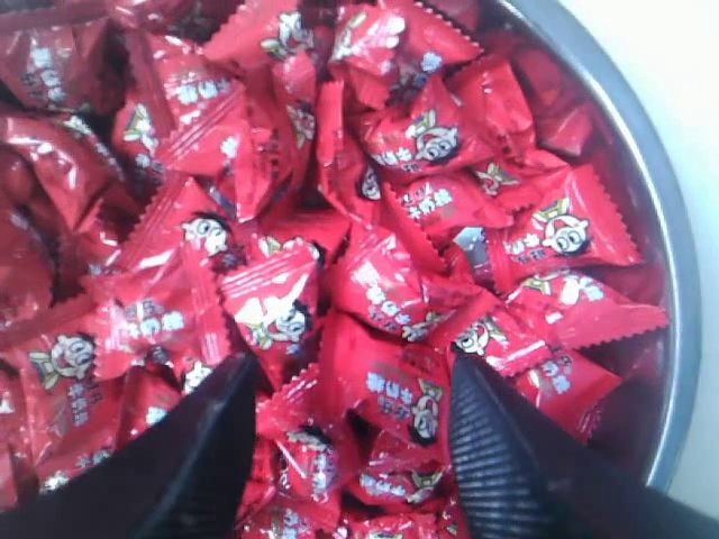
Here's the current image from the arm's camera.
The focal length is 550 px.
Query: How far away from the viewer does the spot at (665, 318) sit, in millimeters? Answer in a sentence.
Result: From the lens, the spot at (665, 318) is about 146 millimeters away.
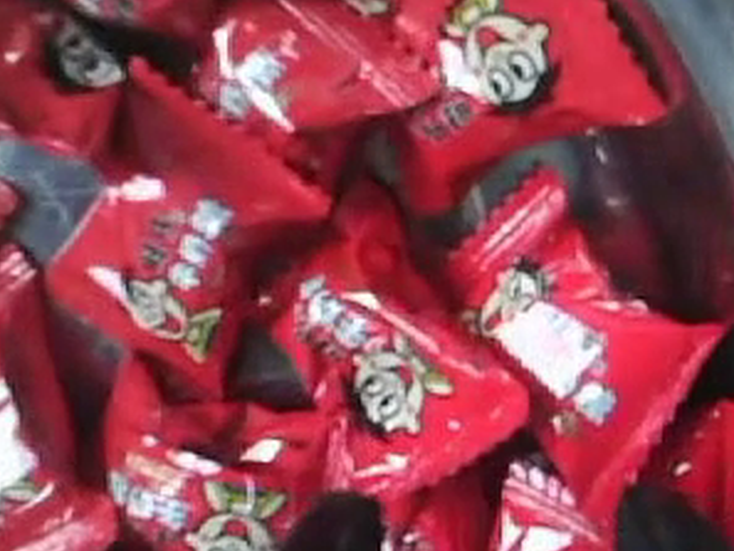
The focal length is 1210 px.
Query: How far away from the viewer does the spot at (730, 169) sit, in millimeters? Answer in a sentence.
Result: From the lens, the spot at (730, 169) is about 125 millimeters away.
